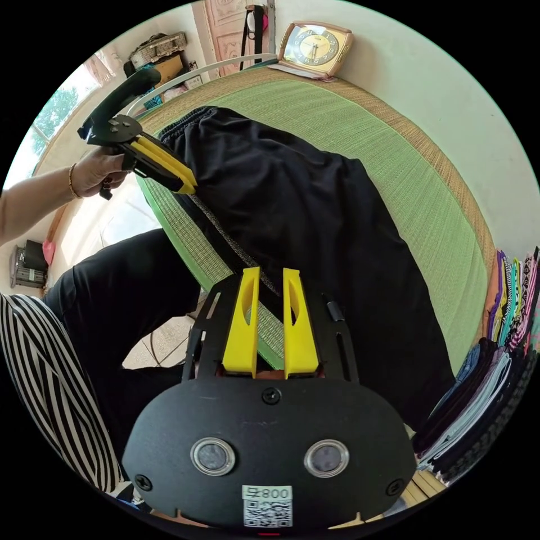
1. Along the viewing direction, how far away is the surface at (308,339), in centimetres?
Estimated at 7.0 cm.
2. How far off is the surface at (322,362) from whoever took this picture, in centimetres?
I'd estimate 6.0 cm.
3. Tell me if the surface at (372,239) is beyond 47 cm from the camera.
no
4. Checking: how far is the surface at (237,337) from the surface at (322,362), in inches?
I get 1.6 in.
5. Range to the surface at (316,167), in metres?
Looks like 0.223 m.
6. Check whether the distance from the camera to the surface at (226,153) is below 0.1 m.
no
